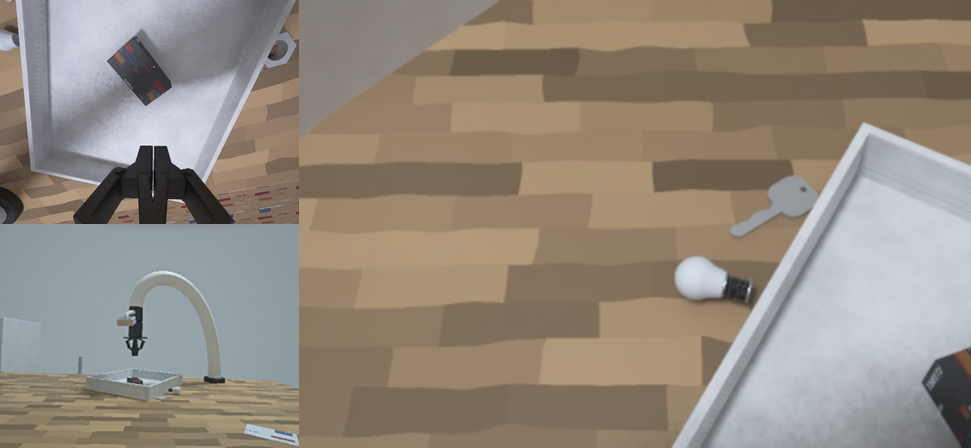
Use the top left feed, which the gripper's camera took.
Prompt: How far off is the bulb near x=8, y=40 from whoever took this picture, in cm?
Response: ~19.2 centimeters

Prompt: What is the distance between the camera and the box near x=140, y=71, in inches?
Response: ~7.4 inches

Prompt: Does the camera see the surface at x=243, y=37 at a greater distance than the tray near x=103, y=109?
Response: no

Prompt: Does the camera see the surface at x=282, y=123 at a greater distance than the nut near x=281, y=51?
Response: yes

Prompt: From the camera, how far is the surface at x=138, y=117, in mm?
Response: ~240 millimeters

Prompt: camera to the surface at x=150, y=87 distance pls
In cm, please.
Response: ~19.4 centimeters

